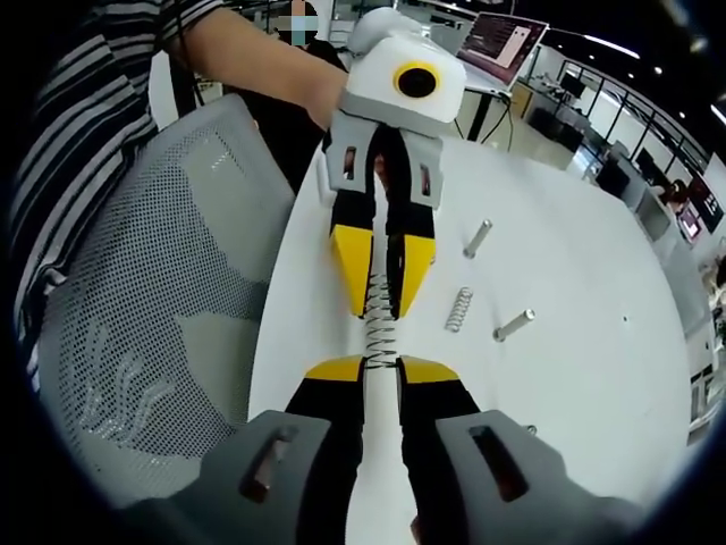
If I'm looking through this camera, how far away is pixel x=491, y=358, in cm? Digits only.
22.2

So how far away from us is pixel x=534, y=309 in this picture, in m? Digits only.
0.269

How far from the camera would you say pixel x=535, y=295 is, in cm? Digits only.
28.4

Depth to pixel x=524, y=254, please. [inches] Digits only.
13.1

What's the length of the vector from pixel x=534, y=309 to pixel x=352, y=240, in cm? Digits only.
28.1

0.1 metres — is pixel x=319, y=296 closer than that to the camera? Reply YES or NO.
NO

